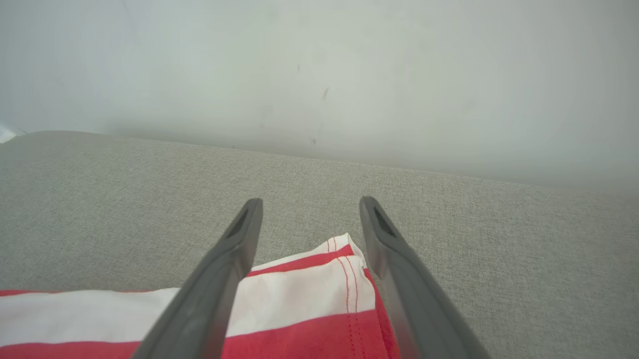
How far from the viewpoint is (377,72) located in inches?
11.47

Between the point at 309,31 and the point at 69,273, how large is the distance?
338 mm

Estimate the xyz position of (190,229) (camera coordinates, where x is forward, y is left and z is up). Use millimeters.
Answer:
(217, 117, -28)

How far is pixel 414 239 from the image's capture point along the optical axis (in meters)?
0.19

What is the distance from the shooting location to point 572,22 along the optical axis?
0.20m

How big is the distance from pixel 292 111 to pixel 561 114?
335mm

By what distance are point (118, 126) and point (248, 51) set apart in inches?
15.91

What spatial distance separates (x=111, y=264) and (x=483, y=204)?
32.2 cm

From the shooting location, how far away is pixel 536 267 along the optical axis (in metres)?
0.17

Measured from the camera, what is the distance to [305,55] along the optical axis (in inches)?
11.77

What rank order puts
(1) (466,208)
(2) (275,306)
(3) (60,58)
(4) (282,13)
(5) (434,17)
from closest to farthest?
(2) (275,306), (1) (466,208), (5) (434,17), (4) (282,13), (3) (60,58)

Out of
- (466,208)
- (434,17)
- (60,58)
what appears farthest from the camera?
(60,58)

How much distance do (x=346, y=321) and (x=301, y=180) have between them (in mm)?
144

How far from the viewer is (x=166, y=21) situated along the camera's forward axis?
31.1 cm

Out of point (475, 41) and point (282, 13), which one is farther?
point (282, 13)

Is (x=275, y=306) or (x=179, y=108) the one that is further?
(x=179, y=108)

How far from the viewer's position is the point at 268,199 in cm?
23.4

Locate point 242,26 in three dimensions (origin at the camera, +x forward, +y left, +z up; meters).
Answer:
(0.292, 0.096, 0.211)

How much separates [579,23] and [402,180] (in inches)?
8.40

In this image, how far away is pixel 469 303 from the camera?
0.15 m

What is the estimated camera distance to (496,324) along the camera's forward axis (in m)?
0.14

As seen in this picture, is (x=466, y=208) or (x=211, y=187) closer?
(x=466, y=208)

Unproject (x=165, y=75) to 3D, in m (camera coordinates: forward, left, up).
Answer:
(0.379, 0.248, 0.196)
